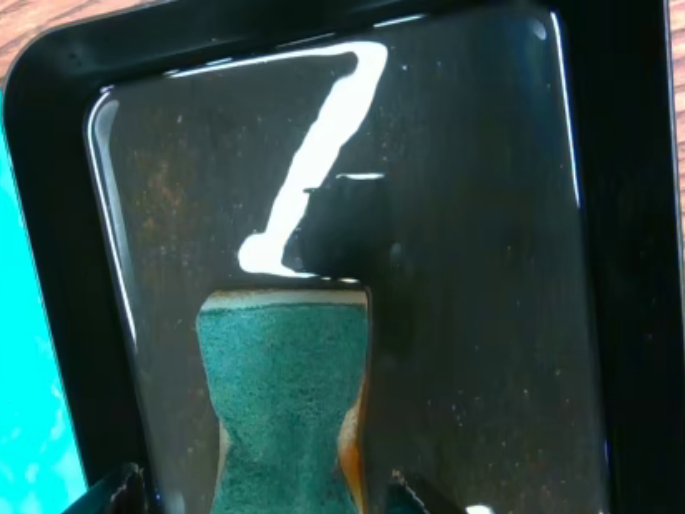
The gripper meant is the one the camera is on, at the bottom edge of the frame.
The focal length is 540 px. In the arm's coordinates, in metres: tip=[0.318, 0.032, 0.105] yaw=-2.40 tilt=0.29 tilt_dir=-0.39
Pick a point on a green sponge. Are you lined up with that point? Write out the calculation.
Green sponge: pixel (285, 408)
Going straight down, the gripper lands at: (295, 361)
Error right in the picture: about -0.003 m
Error up in the picture: about -0.017 m
Picture right, in the arm's axes = (cos(yaw), sin(yaw)) = (cos(-2.40), sin(-2.40)) = (-0.737, -0.675)
Picture up, in the arm's axes = (-sin(yaw), cos(yaw)) = (0.675, -0.737)
Move = error right * picture right + error up * picture up = -0.003 * (-0.737, -0.675) + (-0.017) * (0.675, -0.737) = (-0.009, 0.015) m
New position = tip + move = (0.318, 0.032) + (-0.009, 0.015) = (0.309, 0.047) m
Length of the move = sqrt((-0.009)^2 + 0.015^2) = 0.017 m
Lined up (within 0.02 m)? 0.017 < 0.02, so yes
